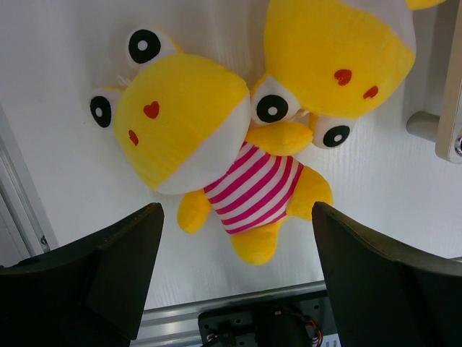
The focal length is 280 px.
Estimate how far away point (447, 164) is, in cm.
31.0
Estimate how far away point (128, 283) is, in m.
0.104
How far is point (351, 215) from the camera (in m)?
0.322
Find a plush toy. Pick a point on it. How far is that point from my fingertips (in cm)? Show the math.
Where the fingertips would meet: at (236, 210), depth ~ 14.9 cm
Plush toy: at (180, 118), depth ~ 18.0 cm
Ahead = object depth - fingertip depth = 18.0 - 14.9 = 3.1 cm
Right of the fingertips ~ -3.5 cm
Down from the fingertips ~ -5.4 cm
Distance = sqrt(ahead**2 + right**2 + down**2) = sqrt(3.1**2 + (-3.5)**2 + (-5.4)**2) = 7.1 cm
